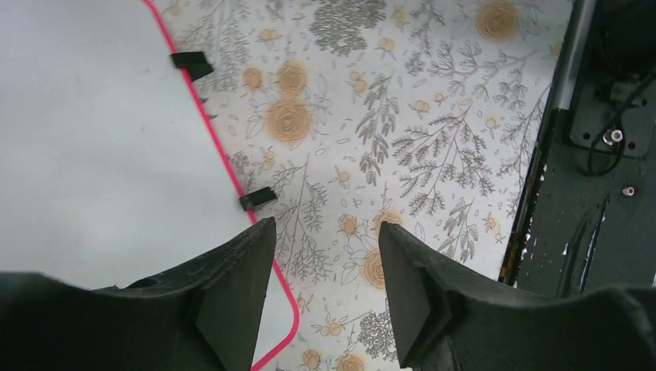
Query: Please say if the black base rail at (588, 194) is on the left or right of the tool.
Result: right
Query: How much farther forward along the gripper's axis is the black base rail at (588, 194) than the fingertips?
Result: 0.114 meters
